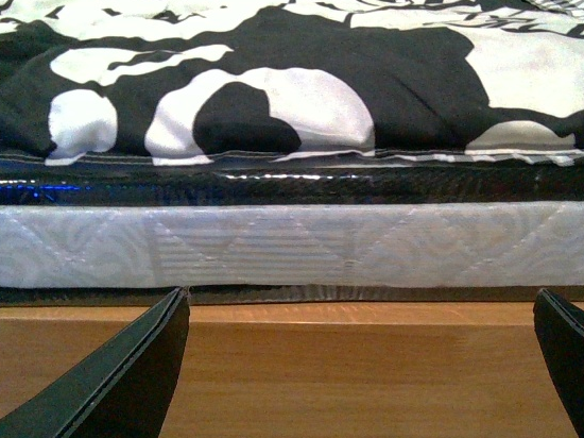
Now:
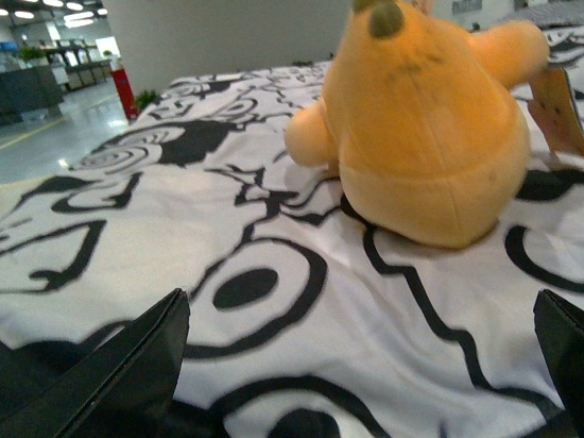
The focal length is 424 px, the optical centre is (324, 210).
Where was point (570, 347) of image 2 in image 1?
on the gripper
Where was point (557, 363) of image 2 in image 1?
on the gripper
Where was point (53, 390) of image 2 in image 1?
on the gripper
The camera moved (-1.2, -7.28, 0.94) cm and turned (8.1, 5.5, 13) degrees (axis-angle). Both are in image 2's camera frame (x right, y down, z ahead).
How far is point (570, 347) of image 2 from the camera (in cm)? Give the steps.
Same point in image 1: it moves with the camera, so can't triangulate
Depth ≈ 8.7 cm
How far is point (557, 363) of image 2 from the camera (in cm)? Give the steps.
Same point in image 1: it moves with the camera, so can't triangulate
Depth ≈ 9.2 cm
